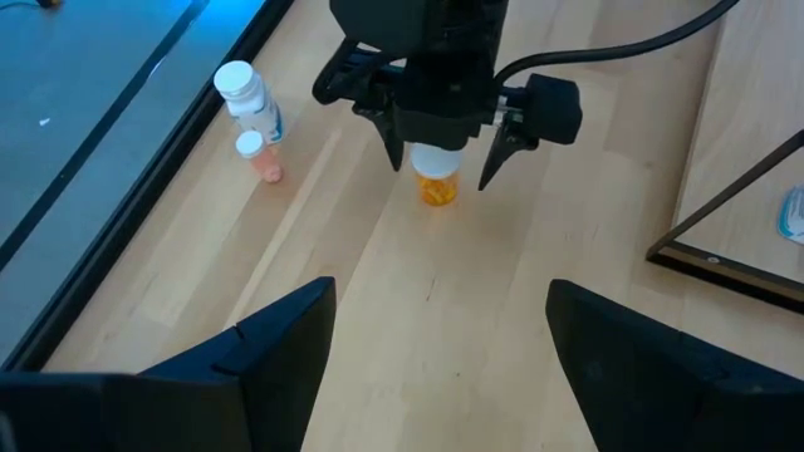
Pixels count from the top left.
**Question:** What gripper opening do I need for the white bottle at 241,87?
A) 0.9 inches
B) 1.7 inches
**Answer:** B

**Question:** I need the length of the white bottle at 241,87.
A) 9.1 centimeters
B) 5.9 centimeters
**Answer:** A

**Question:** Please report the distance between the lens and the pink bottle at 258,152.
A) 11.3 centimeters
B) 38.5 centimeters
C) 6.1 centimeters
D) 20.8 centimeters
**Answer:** B

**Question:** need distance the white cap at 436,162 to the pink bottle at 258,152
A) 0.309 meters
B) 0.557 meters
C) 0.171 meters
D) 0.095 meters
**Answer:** C

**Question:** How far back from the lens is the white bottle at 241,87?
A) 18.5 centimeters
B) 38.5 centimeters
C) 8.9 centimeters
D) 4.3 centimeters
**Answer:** B

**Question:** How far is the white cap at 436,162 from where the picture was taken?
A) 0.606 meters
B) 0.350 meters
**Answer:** B

